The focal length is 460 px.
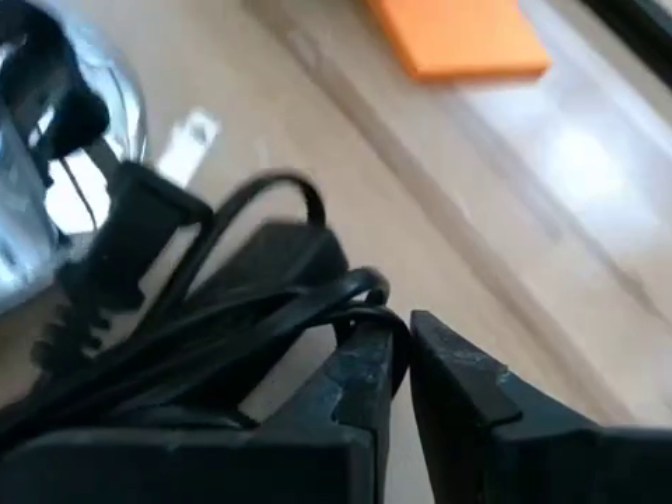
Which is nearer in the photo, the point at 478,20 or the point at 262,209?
the point at 262,209

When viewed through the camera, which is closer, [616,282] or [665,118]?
[616,282]

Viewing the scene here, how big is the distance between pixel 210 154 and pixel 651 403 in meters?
0.16

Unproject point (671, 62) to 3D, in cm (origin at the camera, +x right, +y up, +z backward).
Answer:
(17.9, 10.1, -23.3)

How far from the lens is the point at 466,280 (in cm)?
14.1

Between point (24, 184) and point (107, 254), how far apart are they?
2.3cm

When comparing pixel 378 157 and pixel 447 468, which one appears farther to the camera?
pixel 378 157

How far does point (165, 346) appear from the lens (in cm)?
9.4

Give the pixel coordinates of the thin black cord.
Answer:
(235, 303)

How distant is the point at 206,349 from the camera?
3.73 inches

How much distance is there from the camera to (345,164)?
5.81 inches

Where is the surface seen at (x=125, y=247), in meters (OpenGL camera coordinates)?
(-0.047, 0.001, -0.104)

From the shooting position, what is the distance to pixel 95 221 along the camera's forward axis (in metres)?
0.11

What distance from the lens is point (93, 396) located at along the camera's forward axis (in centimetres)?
8.8

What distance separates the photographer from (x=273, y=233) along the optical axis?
4.70 inches

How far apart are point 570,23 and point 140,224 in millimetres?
240

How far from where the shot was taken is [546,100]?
196 millimetres

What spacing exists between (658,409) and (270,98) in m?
0.16
